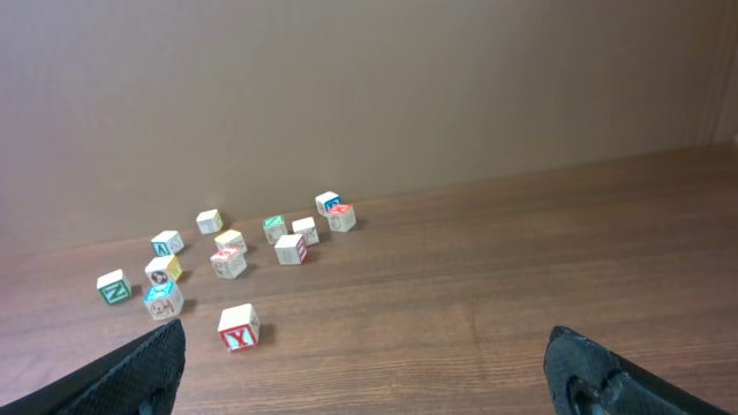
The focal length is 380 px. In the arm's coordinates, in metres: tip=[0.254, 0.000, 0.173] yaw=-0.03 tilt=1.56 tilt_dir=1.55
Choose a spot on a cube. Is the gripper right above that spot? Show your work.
Cube: at (239, 321)
Where the gripper would land: below the image
Offset right in the image ≈ -0.157 m
Offset up in the image ≈ 0.210 m
Image right, in the arm's axes = (cos(yaw), sin(yaw)) = (cos(-0.03), sin(-0.03)) = (1.000, -0.030)
Image up, in the arm's axes = (-sin(yaw), cos(yaw)) = (0.030, 1.000)
Move = offset right × image right + offset up × image up = -0.157 × (1.000, -0.030) + 0.210 × (0.030, 1.000) = (-0.151, 0.215) m
Goal = tip + move = (0.254, 0.000) + (-0.151, 0.215) = (0.103, 0.215) m
Distance to move = √((-0.151)² + 0.215²) = 0.263 m
Lined up (within 0.02 m)? 0.263 ≥ 0.02, so no
